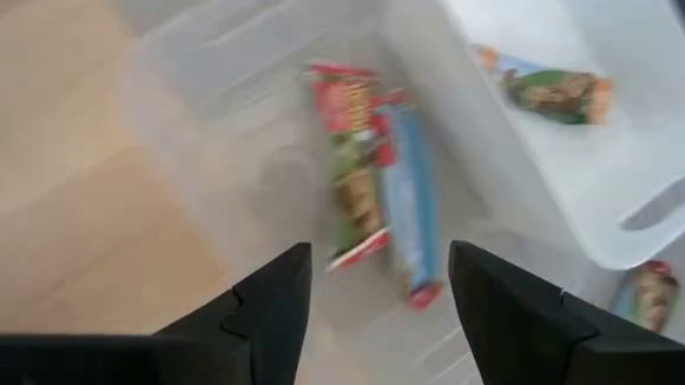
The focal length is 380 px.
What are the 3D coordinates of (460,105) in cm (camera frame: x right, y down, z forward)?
(6.9, -5.1, 22.6)

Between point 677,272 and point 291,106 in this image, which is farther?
point 677,272

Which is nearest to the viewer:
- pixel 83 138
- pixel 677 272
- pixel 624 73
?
pixel 83 138

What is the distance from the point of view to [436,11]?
0.642 feet

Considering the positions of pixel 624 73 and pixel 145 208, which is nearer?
pixel 145 208

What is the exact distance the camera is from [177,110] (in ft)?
0.755

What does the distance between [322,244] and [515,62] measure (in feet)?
0.573

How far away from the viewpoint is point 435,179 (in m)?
0.261

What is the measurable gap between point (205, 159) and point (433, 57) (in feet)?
0.490

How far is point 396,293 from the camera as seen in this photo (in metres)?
0.260

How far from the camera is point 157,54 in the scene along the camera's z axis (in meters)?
0.227

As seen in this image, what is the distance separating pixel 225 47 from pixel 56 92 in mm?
102

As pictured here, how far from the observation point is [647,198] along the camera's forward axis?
0.819ft

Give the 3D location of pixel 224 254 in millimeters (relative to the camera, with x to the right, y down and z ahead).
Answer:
(-74, 39, 238)

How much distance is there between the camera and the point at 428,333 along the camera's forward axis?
266 millimetres

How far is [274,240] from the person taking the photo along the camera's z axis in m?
0.243

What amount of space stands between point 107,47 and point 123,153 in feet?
0.208
